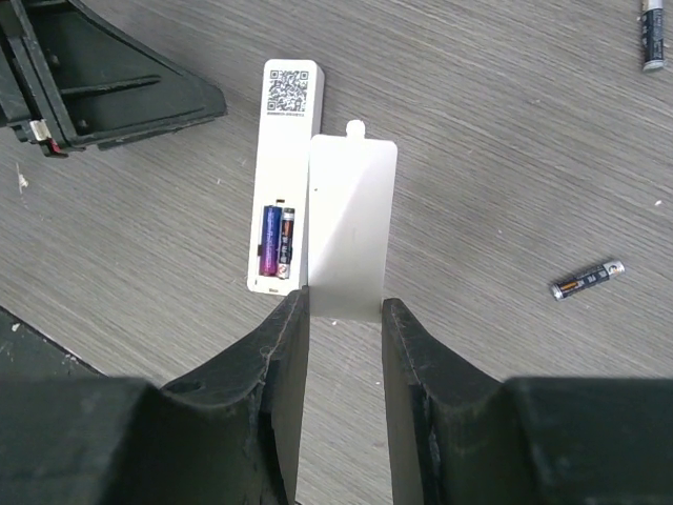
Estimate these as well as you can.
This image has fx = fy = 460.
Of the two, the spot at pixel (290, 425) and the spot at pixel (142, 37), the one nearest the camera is the spot at pixel (290, 425).
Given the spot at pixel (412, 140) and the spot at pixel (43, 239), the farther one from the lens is the spot at pixel (43, 239).
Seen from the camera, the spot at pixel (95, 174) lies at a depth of 0.35 metres.
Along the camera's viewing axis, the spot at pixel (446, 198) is 0.29 metres out.
